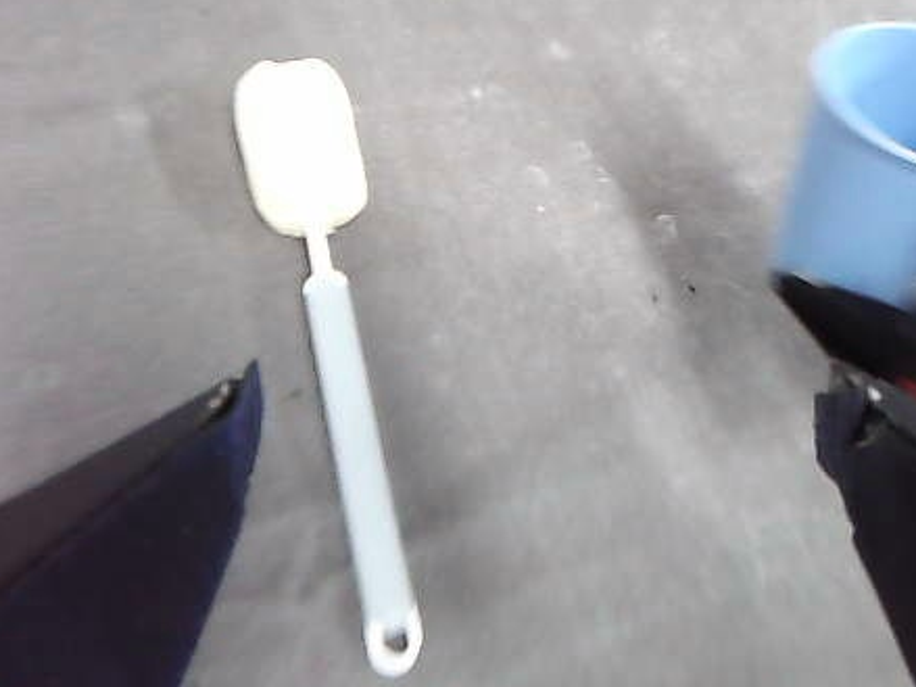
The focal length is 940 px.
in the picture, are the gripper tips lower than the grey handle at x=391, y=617 no
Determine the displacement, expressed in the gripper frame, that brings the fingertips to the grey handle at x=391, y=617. left by 5.7 cm, down by 19.7 cm and forward by 16.4 cm
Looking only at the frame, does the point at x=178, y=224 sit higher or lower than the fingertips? higher
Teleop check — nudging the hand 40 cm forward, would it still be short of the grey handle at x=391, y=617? no
